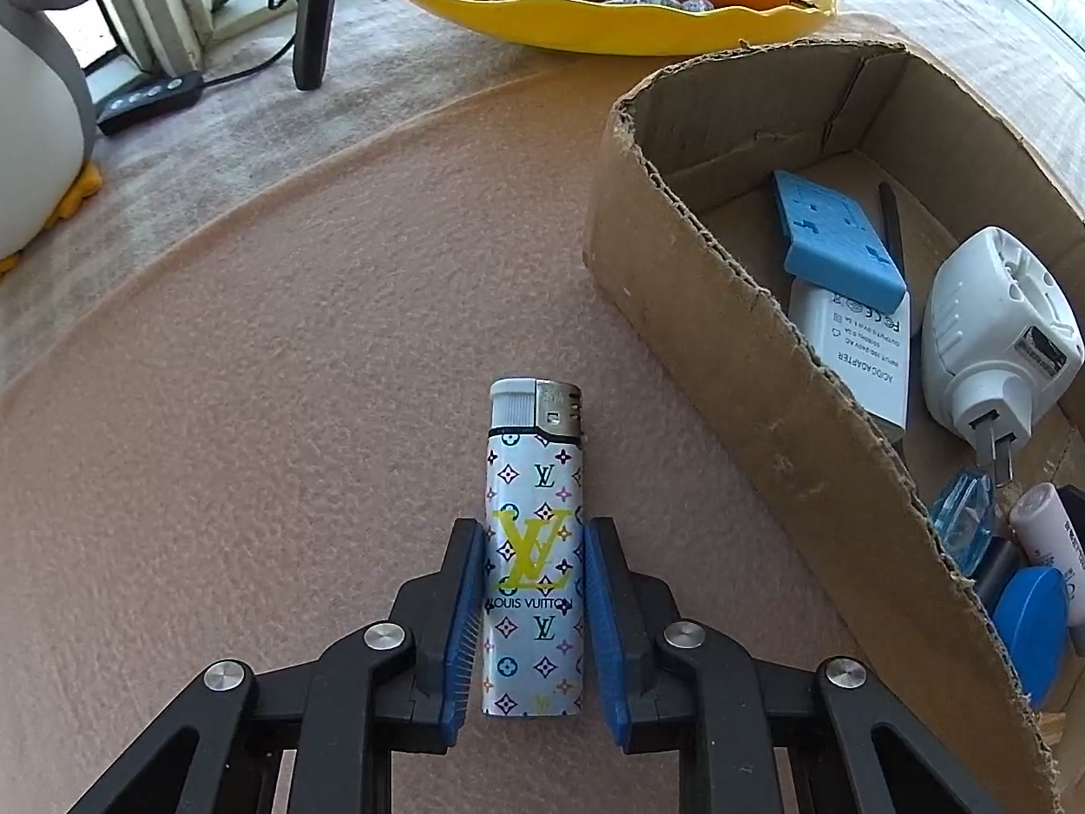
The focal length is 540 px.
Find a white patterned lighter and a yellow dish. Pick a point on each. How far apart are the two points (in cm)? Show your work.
White patterned lighter: pixel (532, 628), depth: about 10.7 cm
Yellow dish: pixel (527, 28), depth: about 16.9 cm
Offset in the image plane: about 19.0 cm
Depth offset = 16.9 - 10.7 = 6.2 cm
Straight-line distance = sqrt(offset in the image plane^2 + depth offset^2) = sqrt(19.0^2 + 6.2^2) = 20.0 cm
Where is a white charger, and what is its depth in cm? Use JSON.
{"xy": [989, 318], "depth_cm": 10.4}
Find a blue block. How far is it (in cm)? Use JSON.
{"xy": [836, 248], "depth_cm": 12.3}
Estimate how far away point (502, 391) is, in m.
0.127
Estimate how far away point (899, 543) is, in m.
0.077
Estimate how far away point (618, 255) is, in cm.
12.9
